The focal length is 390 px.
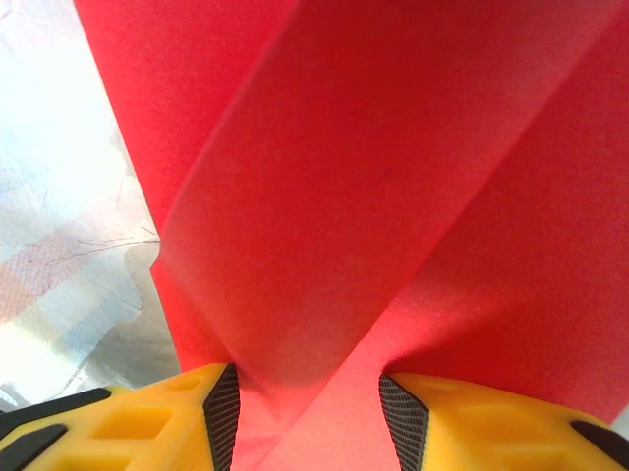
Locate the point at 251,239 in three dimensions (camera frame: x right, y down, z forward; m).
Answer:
(-0.011, 0.001, 0.071)

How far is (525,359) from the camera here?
2.60 inches

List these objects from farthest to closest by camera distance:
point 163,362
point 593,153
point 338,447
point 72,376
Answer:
1. point 72,376
2. point 163,362
3. point 338,447
4. point 593,153

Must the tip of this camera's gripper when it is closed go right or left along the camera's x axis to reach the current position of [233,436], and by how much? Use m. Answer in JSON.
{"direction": "left", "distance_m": 0.019}

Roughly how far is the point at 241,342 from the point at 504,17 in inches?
3.02

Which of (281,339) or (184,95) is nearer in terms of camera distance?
(184,95)

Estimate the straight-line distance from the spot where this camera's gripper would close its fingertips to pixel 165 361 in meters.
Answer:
0.06

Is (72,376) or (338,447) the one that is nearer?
(338,447)

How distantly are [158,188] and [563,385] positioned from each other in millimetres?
81

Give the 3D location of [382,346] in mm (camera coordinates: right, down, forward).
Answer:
(14, 22, 76)

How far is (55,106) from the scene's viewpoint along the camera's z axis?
0.252 ft

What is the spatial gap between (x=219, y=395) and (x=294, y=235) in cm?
3.7

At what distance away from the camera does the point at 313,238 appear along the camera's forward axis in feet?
0.22

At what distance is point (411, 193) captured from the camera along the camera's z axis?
0.06 m

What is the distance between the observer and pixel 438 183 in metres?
0.06

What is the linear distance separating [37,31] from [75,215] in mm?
45

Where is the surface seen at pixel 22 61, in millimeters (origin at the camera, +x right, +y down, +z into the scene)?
(-55, -34, 73)

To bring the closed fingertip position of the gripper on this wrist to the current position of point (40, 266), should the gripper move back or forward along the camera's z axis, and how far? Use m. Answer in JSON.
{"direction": "forward", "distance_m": 0.033}

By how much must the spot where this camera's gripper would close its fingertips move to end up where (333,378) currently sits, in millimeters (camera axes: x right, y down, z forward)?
(4, -3, -6)

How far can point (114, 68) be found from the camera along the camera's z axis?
0.06 metres

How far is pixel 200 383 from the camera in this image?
0.08 metres

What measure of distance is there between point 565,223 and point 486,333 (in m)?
0.02

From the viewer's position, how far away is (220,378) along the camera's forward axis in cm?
8.0

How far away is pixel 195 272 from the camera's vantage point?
80 millimetres

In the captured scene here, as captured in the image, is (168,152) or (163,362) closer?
(168,152)

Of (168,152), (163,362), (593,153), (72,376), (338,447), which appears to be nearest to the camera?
(593,153)

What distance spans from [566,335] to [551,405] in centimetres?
1.5
